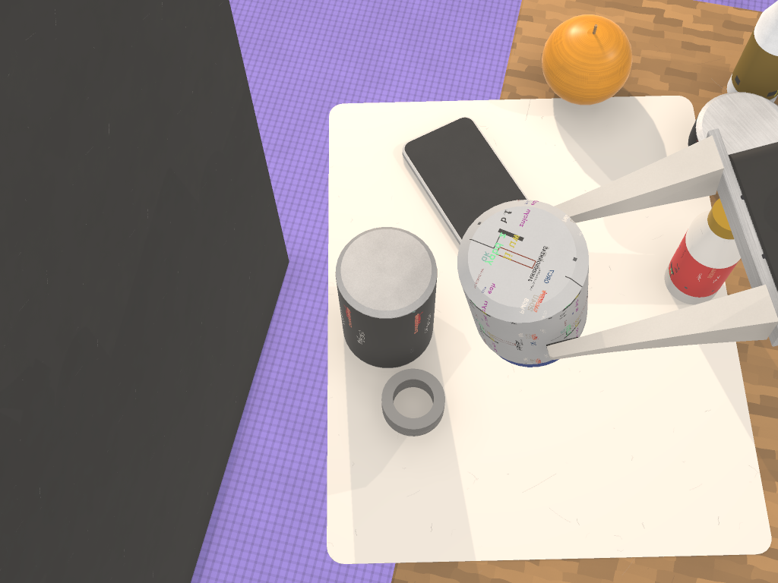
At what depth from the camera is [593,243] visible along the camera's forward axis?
0.845 m

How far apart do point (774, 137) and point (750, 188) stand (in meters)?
0.368

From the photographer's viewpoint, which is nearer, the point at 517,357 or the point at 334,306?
the point at 517,357

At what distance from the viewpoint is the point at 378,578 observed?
59.56 inches

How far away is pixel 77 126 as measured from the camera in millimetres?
820

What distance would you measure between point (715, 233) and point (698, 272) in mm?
49

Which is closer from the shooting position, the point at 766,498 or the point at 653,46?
the point at 766,498

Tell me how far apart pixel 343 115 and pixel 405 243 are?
0.227m

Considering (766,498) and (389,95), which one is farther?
(389,95)

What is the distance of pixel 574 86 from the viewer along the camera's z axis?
858 mm

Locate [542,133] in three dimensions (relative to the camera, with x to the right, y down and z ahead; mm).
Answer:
(138, -143, 893)

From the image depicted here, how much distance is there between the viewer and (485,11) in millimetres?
1976

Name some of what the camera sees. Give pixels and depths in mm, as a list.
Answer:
- jar [525,279]: 478 mm

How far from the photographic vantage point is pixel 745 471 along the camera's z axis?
2.494 feet

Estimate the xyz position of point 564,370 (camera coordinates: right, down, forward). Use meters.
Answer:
(0.142, 0.064, 0.797)

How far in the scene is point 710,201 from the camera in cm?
86.1

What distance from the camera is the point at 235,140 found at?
1.272 metres

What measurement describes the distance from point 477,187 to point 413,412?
0.690 feet
